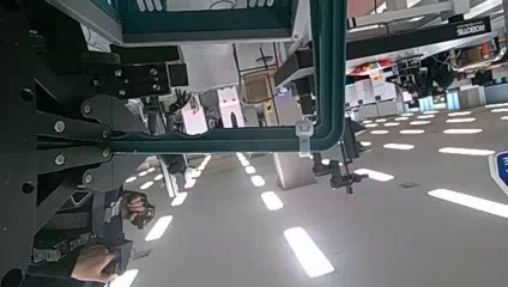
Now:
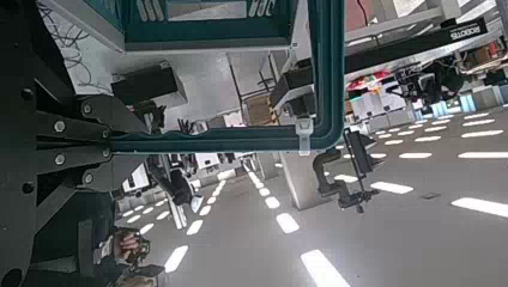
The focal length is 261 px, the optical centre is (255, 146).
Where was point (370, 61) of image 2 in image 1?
[377, 49]
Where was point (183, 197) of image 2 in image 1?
[178, 167]
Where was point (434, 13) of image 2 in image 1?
[444, 7]
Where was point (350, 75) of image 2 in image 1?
[356, 61]
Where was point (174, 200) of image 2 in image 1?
[168, 168]
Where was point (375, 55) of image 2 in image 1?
[382, 44]
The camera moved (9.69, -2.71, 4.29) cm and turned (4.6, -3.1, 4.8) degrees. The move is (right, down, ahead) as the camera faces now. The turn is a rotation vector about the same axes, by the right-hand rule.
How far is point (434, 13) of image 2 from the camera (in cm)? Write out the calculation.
Match in image 1: (444, 7)
Lens distortion: small
Corrected for the turn = (444, 7) rotated by (-4.6, 3.1, -4.8) degrees = (446, 12)
Disparity in x = 446 - 434 = 12 px
Pixels from centre = 446 - 255 = 191 px
Depth = (focal length * move right - pixels from centre * move ahead) / disparity = (261 * 9.69 - 191 * 4.29) / 12 = (2529.09 - 819.39) / 12 = 1709.7 / 12 = 142.5 cm
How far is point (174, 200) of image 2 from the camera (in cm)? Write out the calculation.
Match in image 1: (168, 168)
Lens distortion: small
Corrected for the turn = (168, 168) rotated by (-4.6, 3.1, -4.8) degrees = (186, 195)
Disparity in x = 186 - 174 = 12 px
Pixels from centre = 186 - 255 = -69 px
Depth = (focal length * move right - pixels from centre * move ahead) / disparity = (261 * 9.69 - (-69) * 4.29) / 12 = (2529.09 - (-296.01)) / 12 = 2825.1 / 12 = 235.4 cm
